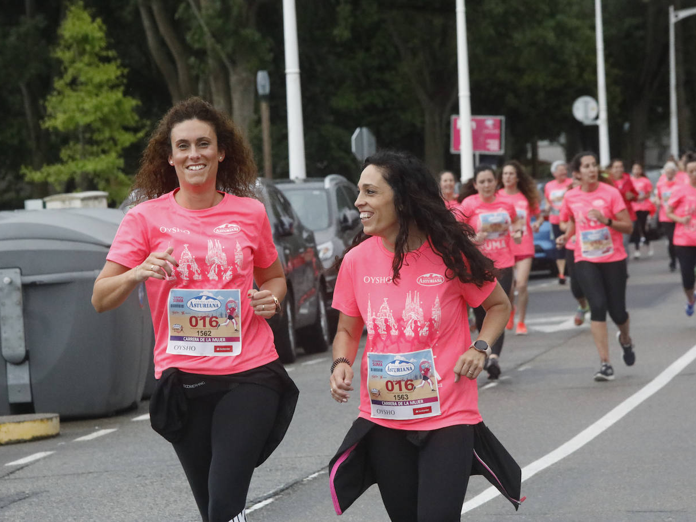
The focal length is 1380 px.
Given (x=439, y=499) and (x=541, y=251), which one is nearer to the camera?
(x=439, y=499)

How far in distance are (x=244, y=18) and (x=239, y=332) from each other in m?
22.3

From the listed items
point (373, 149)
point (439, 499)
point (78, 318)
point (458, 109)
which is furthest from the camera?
point (458, 109)

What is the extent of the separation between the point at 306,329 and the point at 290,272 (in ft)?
4.32

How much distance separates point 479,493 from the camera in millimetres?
7078

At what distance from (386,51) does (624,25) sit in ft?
59.9

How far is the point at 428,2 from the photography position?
33.9m

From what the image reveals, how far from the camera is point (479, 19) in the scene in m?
36.5

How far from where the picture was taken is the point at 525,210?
14204 mm

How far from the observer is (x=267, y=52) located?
2623 centimetres

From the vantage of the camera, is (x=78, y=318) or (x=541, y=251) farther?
(x=541, y=251)

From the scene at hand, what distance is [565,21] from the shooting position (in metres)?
46.5

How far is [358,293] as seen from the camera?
15.2 ft

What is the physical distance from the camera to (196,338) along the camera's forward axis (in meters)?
4.63

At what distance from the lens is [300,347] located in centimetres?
1582

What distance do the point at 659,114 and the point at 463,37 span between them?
159 ft

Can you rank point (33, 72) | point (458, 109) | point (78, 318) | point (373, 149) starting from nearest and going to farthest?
point (78, 318) < point (373, 149) < point (33, 72) < point (458, 109)

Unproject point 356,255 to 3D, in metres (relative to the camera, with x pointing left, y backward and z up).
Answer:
(-0.03, -4.67, 0.02)

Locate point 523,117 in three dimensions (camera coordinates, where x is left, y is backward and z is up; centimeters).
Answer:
(-707, -5550, 577)

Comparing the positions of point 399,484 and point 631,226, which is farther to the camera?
point 631,226

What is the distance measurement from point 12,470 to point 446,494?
4.78 meters

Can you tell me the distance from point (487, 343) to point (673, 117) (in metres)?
50.5

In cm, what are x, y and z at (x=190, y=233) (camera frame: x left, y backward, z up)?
(53, -464, 9)
